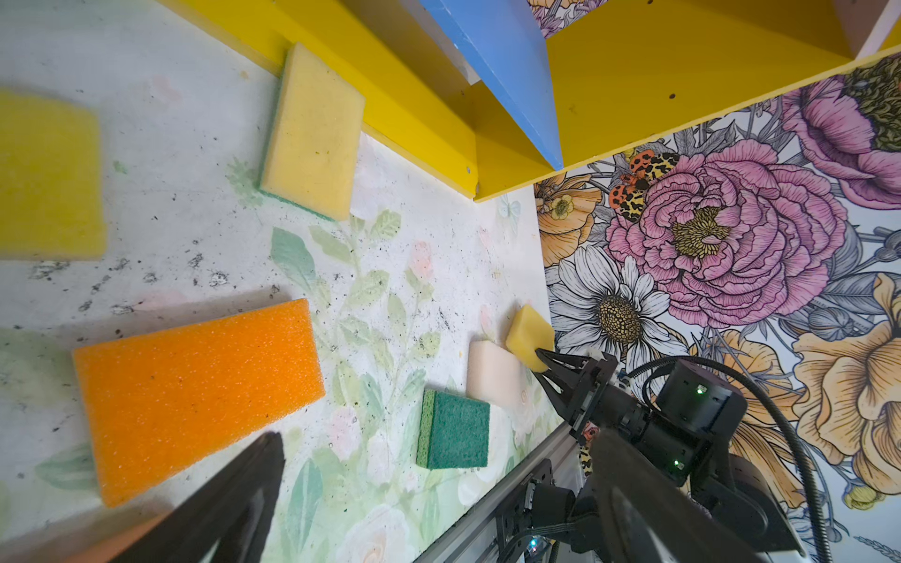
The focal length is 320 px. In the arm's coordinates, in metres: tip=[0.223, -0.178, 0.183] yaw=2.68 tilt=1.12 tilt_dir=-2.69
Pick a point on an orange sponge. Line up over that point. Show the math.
Orange sponge: at (179, 390)
Where the gripper would land: (226, 423)
Error right in the image ≈ -0.025 m
Error up in the image ≈ 0.017 m
Image right, in the arm's axes = (cos(yaw), sin(yaw)) = (cos(2.68), sin(2.68)) = (-0.895, 0.445)
Image up, in the arm's axes = (-sin(yaw), cos(yaw)) = (-0.445, -0.895)
Move = error right × image right + error up × image up = -0.025 × (-0.895, 0.445) + 0.017 × (-0.445, -0.895) = (0.015, -0.026) m
Goal = tip + move = (0.223, -0.178) + (0.015, -0.026) = (0.238, -0.204) m
Distance to move = √(0.015² + (-0.026)²) = 0.030 m
Lined up before moving (within 0.02 m)? 0.030 ≥ 0.02, so no
